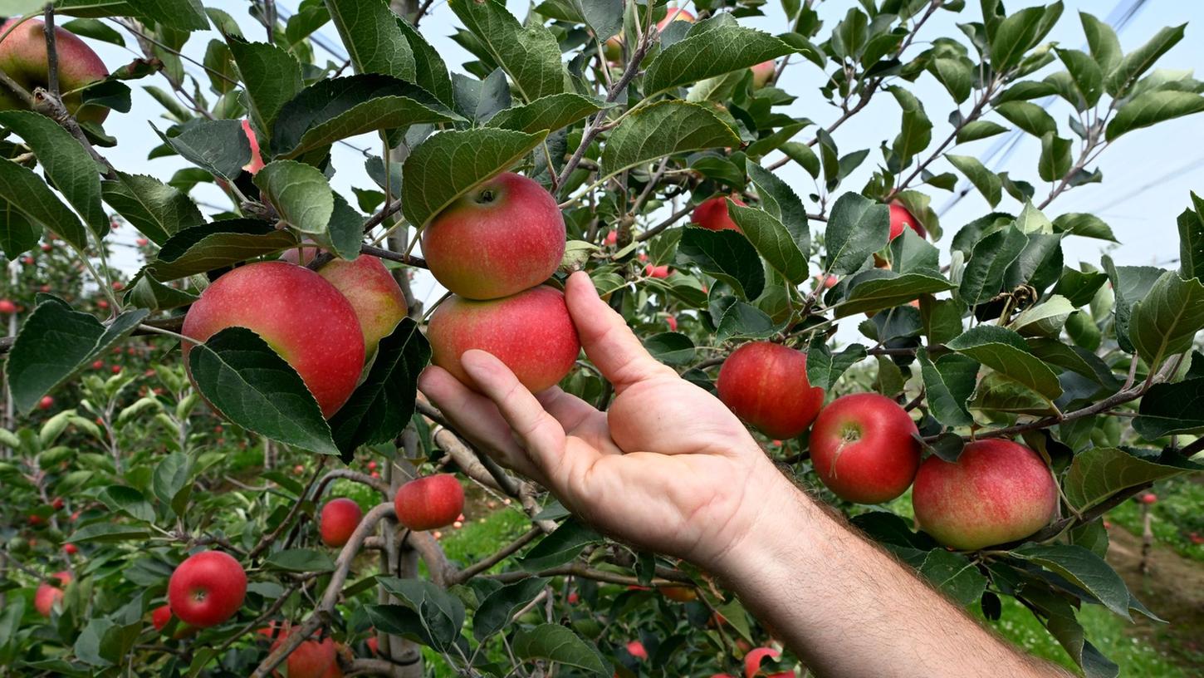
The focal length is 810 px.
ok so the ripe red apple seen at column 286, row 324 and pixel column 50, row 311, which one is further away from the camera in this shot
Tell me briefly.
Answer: The ripe red apple seen at column 286, row 324, it's more distant.
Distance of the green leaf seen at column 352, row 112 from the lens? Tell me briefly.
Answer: The green leaf seen at column 352, row 112 sits about 343 mm away.
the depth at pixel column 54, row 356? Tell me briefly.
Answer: I'd estimate 315 mm.
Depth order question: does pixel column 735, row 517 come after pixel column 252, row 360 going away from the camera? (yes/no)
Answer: yes
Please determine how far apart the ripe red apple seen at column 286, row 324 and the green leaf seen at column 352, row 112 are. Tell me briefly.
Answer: Somewhere around 104 mm.
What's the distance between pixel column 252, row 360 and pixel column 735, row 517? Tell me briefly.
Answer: Best guess: 301 mm.
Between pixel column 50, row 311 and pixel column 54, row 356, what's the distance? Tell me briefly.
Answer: Looks like 19 mm.
